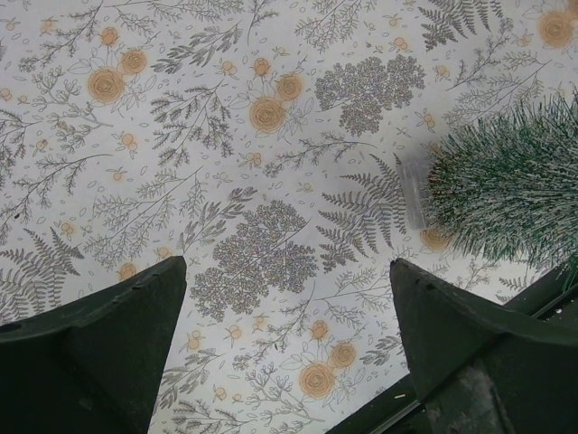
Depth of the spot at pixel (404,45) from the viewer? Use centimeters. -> 41.1 centimeters.
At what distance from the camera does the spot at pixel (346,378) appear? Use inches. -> 15.5 inches.
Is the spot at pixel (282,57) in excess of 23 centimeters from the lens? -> Yes.
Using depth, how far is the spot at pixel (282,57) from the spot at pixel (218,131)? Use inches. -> 4.5 inches.
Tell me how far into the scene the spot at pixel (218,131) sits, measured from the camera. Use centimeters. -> 39.5 centimeters.
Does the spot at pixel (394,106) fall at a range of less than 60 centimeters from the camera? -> Yes.
